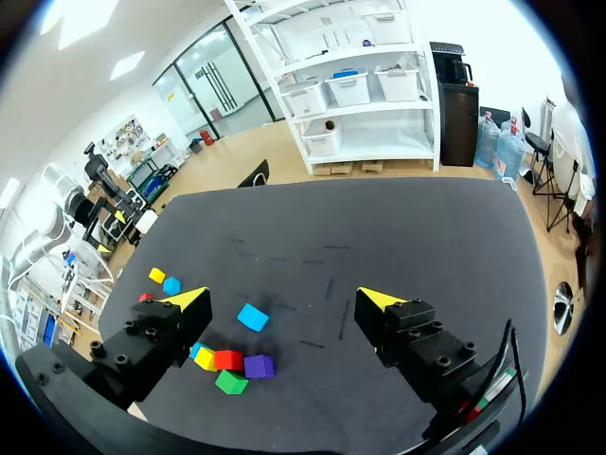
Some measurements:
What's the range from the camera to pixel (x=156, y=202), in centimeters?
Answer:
325.4 cm
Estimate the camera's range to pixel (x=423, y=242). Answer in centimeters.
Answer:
26.3 cm
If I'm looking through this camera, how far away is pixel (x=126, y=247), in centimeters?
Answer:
261.0 cm
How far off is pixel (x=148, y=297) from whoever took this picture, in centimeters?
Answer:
38.4 cm
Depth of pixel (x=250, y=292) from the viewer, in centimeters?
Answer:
32.8 cm
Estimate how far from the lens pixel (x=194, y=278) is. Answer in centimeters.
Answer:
40.3 cm
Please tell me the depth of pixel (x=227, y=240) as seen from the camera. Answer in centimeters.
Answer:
44.6 cm
